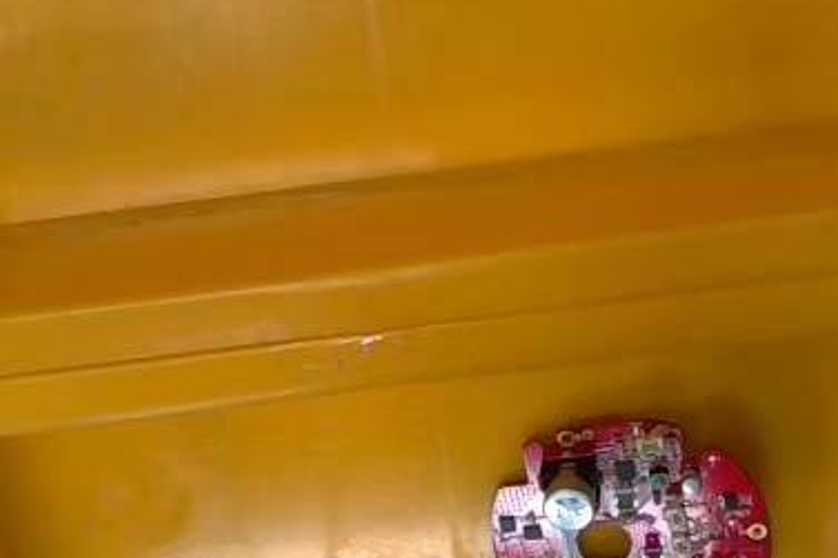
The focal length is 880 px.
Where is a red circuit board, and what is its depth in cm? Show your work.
Pixel: (690, 536)
Opposite edges: (494, 539), (770, 539)
Apparent span = 770 - 494 = 276 px
Real span ~ 9.0 cm
Distance from the camera = focal length * real span / apparent span = 880 * 9.0 / 276 = 28.7 cm
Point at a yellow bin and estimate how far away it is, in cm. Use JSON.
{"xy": [372, 34], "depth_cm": 24.3}
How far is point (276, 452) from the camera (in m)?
0.282
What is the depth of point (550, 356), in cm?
20.6
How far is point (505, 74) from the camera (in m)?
0.248
